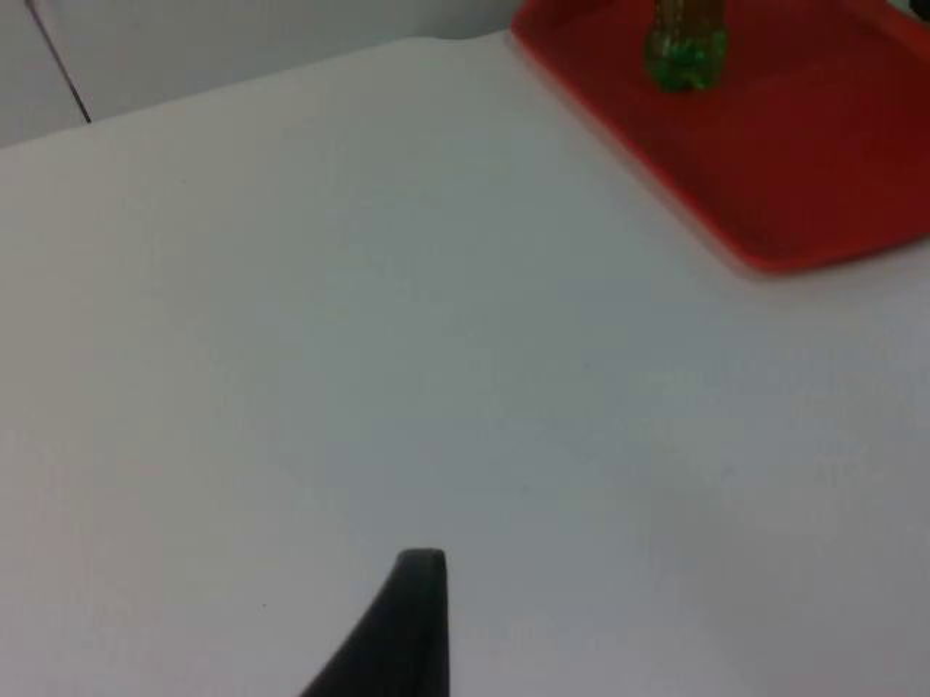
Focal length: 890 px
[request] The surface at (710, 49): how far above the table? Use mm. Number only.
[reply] 32
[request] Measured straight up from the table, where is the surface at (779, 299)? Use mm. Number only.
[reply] 0
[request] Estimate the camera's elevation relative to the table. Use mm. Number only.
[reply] 388
